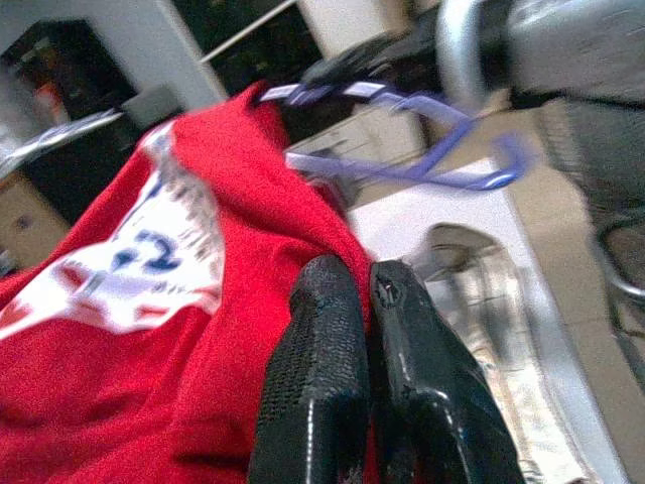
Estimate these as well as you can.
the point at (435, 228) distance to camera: 39.6 cm.
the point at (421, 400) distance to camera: 5.7 cm.
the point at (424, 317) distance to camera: 7.0 cm.
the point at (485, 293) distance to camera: 35.7 cm.
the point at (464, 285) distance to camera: 37.2 cm.
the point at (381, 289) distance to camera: 8.1 cm.
